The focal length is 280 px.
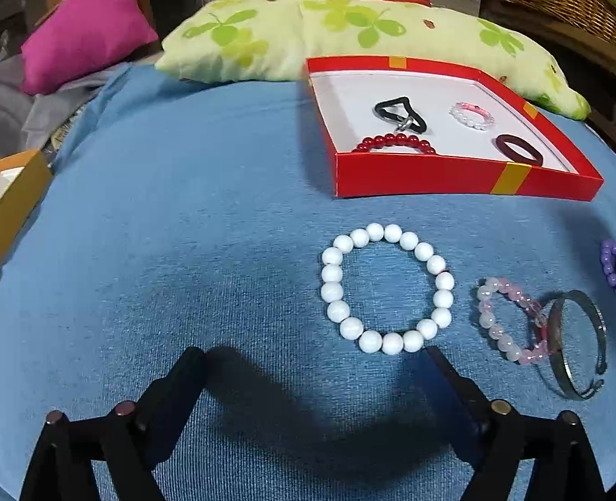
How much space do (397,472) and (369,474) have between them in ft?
0.038

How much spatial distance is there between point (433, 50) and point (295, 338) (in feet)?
1.408

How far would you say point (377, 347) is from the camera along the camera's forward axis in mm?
109

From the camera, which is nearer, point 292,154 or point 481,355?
point 481,355

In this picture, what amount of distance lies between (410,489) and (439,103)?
33.1cm

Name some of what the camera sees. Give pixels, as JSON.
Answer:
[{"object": "silver bangle", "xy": [579, 343]}, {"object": "pink bead bracelet", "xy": [506, 320]}, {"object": "white bead bracelet", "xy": [382, 289]}, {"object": "magenta cushion", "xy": [86, 28]}]

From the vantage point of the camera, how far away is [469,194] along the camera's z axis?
16.6cm

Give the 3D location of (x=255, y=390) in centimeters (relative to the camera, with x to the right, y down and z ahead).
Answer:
(-2.2, 5.8, 10.4)

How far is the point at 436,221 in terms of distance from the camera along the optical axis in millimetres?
152

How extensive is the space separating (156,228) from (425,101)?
0.941 feet

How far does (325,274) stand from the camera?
131 millimetres

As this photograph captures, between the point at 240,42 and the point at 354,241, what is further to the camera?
the point at 240,42

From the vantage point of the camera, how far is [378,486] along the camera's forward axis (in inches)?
3.04

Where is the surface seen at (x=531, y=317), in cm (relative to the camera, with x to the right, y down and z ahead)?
(11.7, 3.2, 10.9)

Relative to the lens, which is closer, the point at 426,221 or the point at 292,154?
the point at 426,221

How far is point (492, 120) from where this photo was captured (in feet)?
0.741

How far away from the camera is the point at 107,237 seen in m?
0.168

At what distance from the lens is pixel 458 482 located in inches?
2.83
